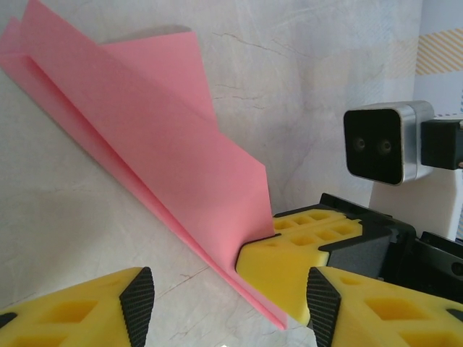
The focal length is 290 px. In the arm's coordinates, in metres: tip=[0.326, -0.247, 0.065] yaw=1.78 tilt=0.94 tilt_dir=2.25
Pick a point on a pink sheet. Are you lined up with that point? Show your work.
Pink sheet: at (132, 99)
Spot straight below the gripper: (145, 251)
Gap right in the image ≈ -0.011 m
Gap up in the image ≈ 0.062 m
Image right, in the arm's axes = (cos(yaw), sin(yaw)) = (cos(1.78), sin(1.78)) = (-0.208, 0.978)
Image up, in the arm's axes = (-sin(yaw), cos(yaw)) = (-0.978, -0.208)
Move = gap right × image right + gap up × image up = -0.011 × (-0.208, 0.978) + 0.062 × (-0.978, -0.208) = (-0.058, -0.024) m
Goal = tip + move = (0.326, -0.247) + (-0.058, -0.024) = (0.268, -0.271) m
Distance to move = √((-0.058)² + (-0.024)²) = 0.063 m
Lined up (within 0.02 m)? 0.063 ≥ 0.02, so no
